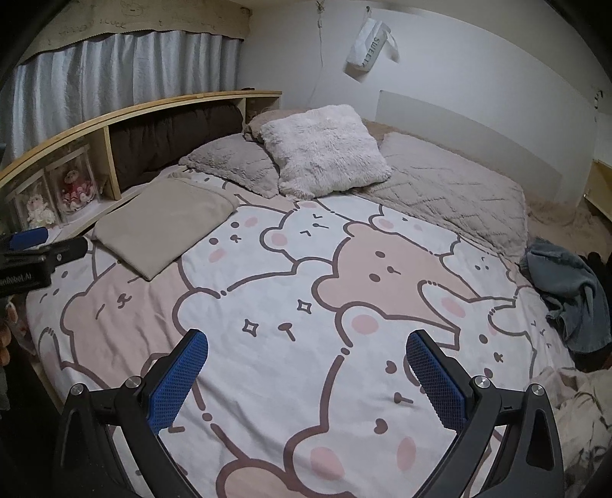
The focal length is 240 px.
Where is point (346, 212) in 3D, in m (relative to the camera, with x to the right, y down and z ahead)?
(0.111, -0.149, 0.683)

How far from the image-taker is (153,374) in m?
0.069

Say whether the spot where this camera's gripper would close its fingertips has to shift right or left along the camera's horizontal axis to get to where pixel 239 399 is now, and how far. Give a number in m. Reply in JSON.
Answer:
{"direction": "left", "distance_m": 0.091}

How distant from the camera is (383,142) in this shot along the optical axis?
832mm

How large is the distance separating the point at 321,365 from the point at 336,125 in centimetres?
72.8

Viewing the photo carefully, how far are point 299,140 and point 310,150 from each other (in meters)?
0.055

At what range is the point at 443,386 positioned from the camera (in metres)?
0.073

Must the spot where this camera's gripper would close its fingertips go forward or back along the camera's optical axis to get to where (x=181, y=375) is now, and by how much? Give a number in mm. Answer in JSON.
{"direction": "back", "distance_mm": 49}

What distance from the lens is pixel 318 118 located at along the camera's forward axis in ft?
2.320

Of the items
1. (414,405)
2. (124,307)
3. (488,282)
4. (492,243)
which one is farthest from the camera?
(492,243)

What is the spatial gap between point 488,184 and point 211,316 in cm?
96.9

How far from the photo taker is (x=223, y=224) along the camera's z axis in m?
0.571

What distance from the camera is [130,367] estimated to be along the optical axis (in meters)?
0.247

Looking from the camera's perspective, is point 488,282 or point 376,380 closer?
point 376,380

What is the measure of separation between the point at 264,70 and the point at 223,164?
0.863m

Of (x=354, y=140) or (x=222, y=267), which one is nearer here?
(x=222, y=267)

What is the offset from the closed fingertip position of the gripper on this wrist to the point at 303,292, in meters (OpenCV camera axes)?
(-0.011, 0.018, 0.294)

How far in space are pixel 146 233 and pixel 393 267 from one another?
1.869 feet

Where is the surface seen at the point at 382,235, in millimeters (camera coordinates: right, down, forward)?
(194, -71, 599)

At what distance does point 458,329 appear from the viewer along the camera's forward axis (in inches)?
14.91

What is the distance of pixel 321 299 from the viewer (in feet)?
1.362

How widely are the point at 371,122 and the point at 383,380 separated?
3.702 feet

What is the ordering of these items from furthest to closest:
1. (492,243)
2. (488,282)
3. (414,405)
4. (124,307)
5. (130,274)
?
(492,243)
(488,282)
(130,274)
(124,307)
(414,405)

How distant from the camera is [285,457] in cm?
20.4

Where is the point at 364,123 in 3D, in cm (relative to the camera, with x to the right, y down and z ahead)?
(26.8, -66.8, 97.7)

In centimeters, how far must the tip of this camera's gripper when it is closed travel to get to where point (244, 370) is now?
21.8
